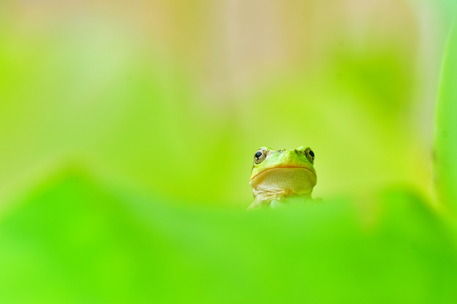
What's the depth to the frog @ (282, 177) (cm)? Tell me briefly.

The frog @ (282, 177) is at a depth of 9.7cm.

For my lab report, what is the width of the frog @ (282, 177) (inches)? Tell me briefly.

Side to side, the width of the frog @ (282, 177) is about 0.5in.

